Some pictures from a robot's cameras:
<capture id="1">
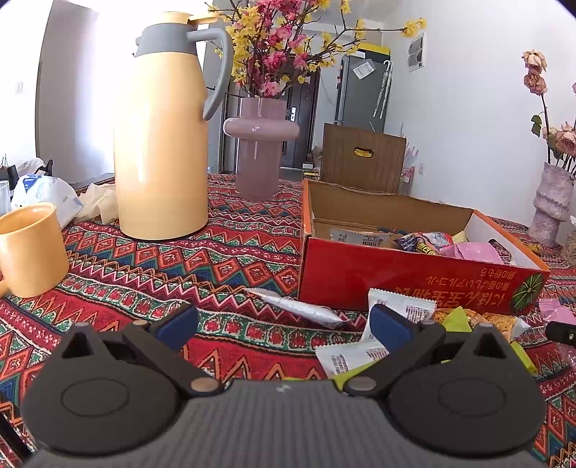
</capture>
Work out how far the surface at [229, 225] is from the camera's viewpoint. Somewhere near 0.398 m.
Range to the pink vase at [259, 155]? It's 0.489 m away.
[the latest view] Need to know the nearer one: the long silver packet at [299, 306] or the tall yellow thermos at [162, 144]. The nearer one is the long silver packet.
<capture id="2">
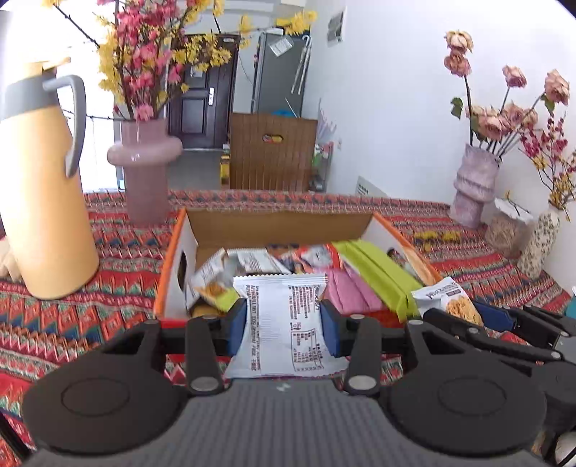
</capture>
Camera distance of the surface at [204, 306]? Close to 0.276 m.
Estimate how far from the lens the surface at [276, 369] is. It's 0.119 m away.
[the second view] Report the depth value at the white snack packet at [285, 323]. Looks like 0.132 m.
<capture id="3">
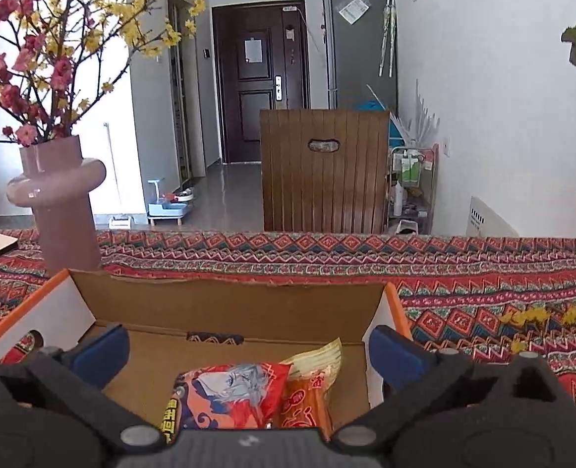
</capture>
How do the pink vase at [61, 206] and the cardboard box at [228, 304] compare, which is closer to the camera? The cardboard box.
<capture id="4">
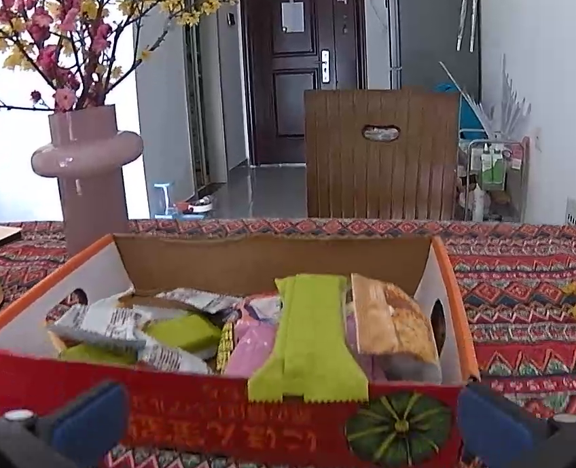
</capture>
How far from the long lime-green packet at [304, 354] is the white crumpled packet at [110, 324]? Close to 0.144 m.
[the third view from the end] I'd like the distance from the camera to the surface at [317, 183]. Roughly 2.217 m.
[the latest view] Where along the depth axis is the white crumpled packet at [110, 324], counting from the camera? It's 0.312 m away.
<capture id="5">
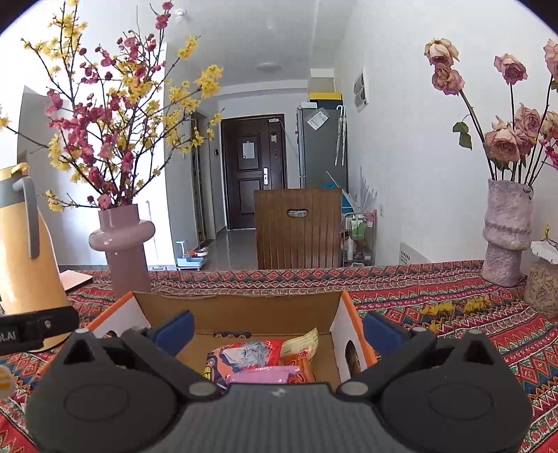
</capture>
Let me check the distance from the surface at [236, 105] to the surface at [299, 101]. Approximately 1.102 m.
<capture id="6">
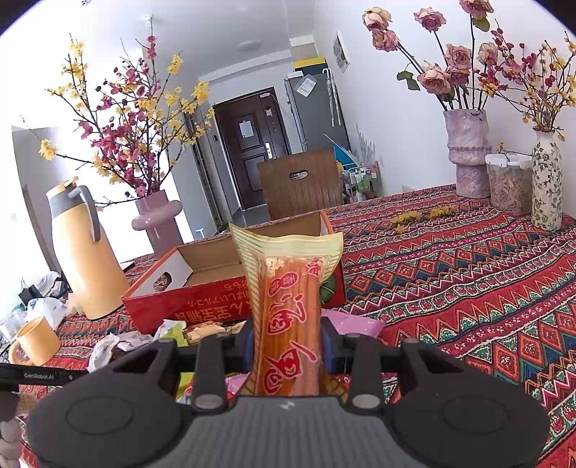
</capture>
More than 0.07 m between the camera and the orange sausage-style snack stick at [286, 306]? yes
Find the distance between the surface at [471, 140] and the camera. It's about 0.494 m away.
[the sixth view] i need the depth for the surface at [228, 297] The depth is 0.331 m.
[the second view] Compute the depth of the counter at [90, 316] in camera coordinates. It's 0.254 m away.
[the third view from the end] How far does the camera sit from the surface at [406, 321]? Roughly 0.261 m.
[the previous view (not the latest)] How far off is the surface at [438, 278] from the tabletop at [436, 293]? About 0.089 m.
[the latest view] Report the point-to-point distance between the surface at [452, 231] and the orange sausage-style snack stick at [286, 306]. They're about 0.450 m apart.
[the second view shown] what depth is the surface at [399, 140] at The depth is 1.217 m.
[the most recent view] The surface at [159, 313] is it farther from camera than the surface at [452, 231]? no
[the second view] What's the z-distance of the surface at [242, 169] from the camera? I'd estimate 1.171 m.
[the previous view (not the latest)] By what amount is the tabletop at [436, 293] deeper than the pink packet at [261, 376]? 0.250 m.
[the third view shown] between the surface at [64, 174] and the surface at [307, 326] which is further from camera The surface at [64, 174] is further.
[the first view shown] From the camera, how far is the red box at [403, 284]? It's roughly 0.224 m from the lens.
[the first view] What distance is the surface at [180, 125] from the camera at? Estimated at 0.283 m.
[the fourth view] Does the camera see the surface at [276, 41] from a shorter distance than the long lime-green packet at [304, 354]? no
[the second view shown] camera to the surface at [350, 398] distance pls The depth is 0.053 m.
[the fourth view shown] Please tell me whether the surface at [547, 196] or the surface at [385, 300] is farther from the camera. The surface at [547, 196] lies farther out.
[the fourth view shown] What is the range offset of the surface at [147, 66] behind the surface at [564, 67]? That's about 1.451 m.
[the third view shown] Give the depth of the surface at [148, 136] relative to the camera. The surface at [148, 136] sits about 2.762 m away.
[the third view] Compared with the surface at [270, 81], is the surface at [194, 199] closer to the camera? yes
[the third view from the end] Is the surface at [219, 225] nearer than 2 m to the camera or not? yes
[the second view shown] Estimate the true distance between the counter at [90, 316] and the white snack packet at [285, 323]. Estimated: 0.270 m.
